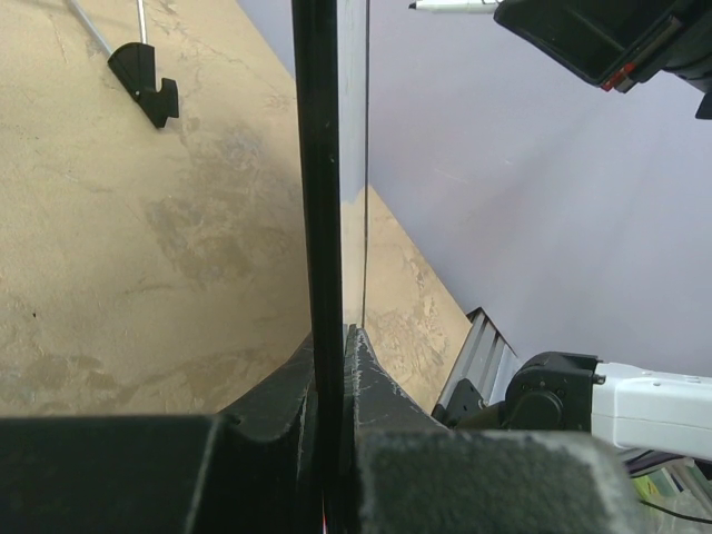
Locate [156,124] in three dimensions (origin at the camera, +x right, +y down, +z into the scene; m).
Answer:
(-0.177, -0.125, 0.368)

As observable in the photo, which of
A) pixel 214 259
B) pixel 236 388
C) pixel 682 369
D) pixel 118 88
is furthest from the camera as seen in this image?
pixel 682 369

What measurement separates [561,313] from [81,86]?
634mm

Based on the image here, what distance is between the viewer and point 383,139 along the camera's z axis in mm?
654

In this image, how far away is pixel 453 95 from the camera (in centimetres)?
60.0

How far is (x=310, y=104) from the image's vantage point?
0.221 ft

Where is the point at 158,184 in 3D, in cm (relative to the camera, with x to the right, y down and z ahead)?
(-16.0, -6.8, 33.8)

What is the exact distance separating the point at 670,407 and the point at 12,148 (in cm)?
47.8

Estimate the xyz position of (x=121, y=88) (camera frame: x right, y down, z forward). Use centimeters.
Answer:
(-20.5, -15.4, 36.4)

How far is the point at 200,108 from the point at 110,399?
0.311 m

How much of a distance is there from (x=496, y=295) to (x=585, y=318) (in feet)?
0.426

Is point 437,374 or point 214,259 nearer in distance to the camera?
point 214,259

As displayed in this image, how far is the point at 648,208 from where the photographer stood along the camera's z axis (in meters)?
0.556

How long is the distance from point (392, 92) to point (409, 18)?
0.099m

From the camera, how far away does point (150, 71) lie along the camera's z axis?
36.4cm

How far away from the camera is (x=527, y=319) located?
2.181 ft

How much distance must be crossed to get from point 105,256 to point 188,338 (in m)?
0.073

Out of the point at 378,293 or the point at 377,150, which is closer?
the point at 378,293

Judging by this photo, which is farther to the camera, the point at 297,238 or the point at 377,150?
the point at 377,150

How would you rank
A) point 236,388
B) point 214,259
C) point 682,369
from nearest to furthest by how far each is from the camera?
point 236,388
point 214,259
point 682,369

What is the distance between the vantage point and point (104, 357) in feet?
0.783

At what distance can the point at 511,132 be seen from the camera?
1.938 feet

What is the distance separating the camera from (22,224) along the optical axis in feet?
0.802
